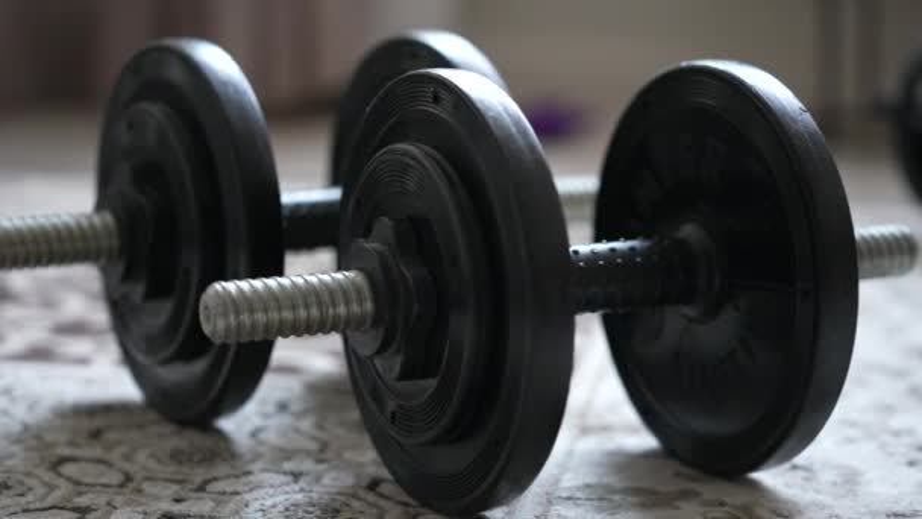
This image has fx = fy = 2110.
Q1. distance from camera to the screw thread on bar at x=287, y=307 in cm?
A1. approximately 93.3 cm

Q2. distance from camera to the dumbbell at x=510, y=279 in cm?
A2. approximately 88.4 cm

Q3. distance from camera to the black weight plate at x=766, y=266 in cm?
A3. approximately 98.0 cm

Q4. distance from camera to point x=384, y=160 in cm?
A4. approximately 95.9 cm

Q5. distance from camera to point x=722, y=199 in cm?
A5. approximately 101.1 cm

